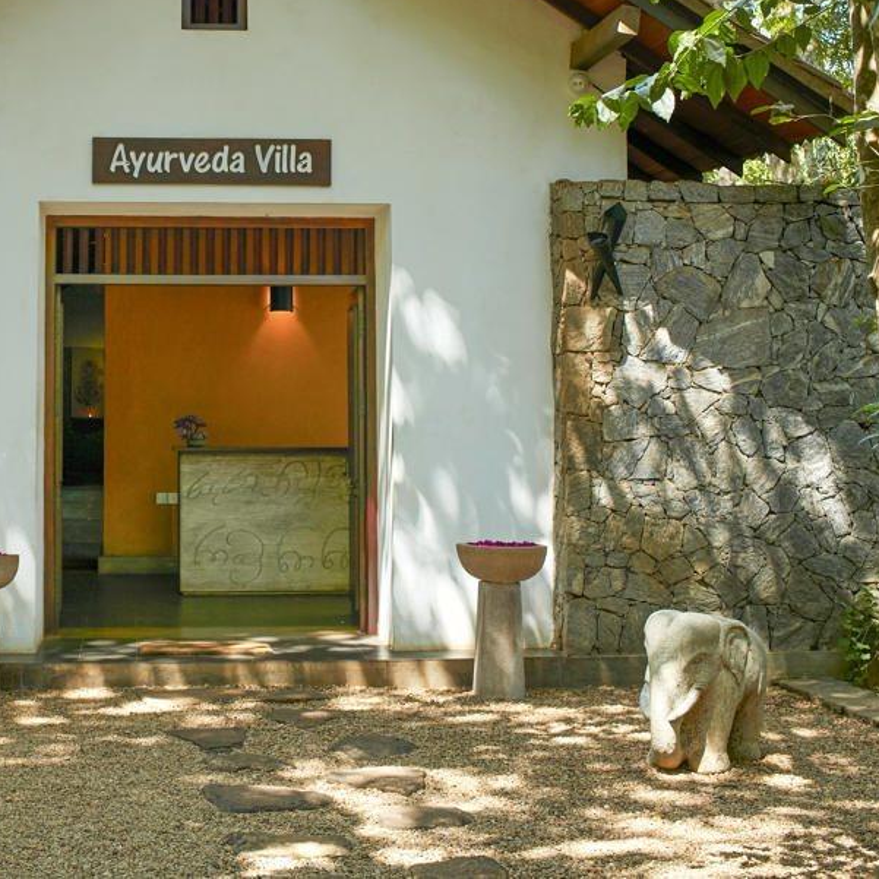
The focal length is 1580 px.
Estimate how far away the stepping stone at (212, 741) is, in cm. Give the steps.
Opposite edges: (170, 734), (246, 734)
Physical size ≈ 36.1 cm
Apparent size = 246 - 170 = 76 px
Distance = focal length · physical size / apparent size = 1580 · 36.1 / 76 = 750.5 cm
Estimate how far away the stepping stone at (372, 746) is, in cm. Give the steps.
Opposite edges: (331, 747), (413, 749)
Physical size ≈ 37.8 cm
Apparent size = √((413 - 331)² + (749 - 747)²) = 82 px
Distance = focal length · physical size / apparent size = 1580 · 37.8 / 82 = 728.3 cm
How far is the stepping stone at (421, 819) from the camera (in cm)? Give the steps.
Opposite edges: (371, 819), (470, 815)
Physical size ≈ 38.7 cm
Apparent size = √((470 - 371)² + (819 - 815)²) = 99 px
Distance = focal length · physical size / apparent size = 1580 · 38.7 / 99 = 617.6 cm
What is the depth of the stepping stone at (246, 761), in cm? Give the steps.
Opposite edges: (209, 760), (280, 760)
Physical size ≈ 31.5 cm
Apparent size = 280 - 209 = 71 px
Distance = focal length · physical size / apparent size = 1580 · 31.5 / 71 = 701.0 cm
